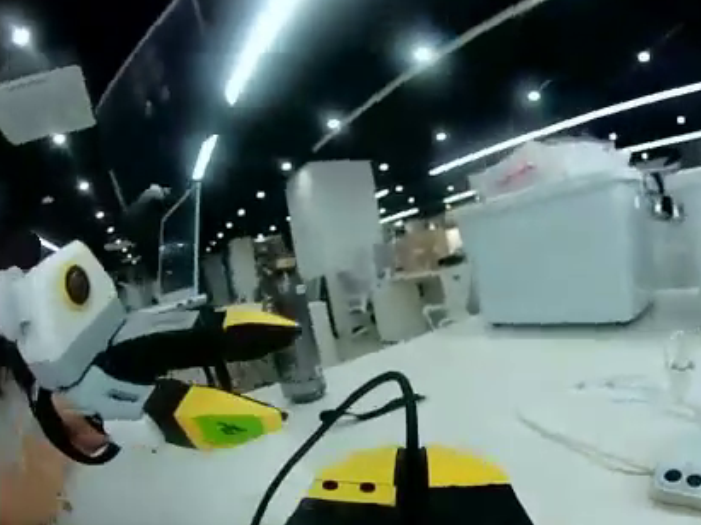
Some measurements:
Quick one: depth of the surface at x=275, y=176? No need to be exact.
Its depth is about 579 centimeters.
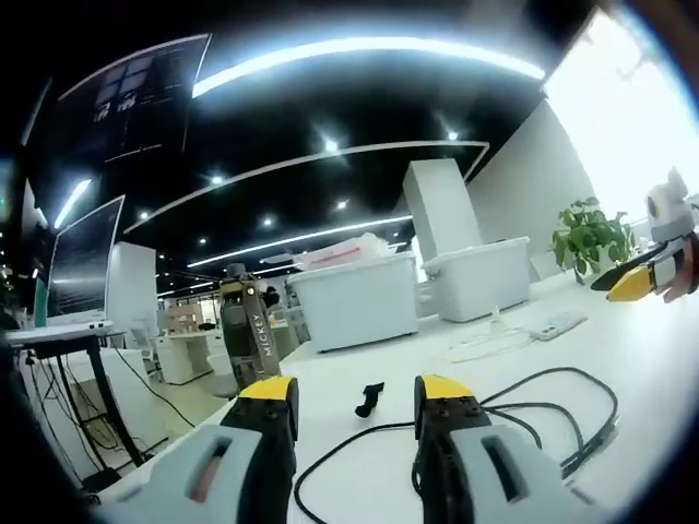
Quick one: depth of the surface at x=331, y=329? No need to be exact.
Its depth is about 74 centimeters.
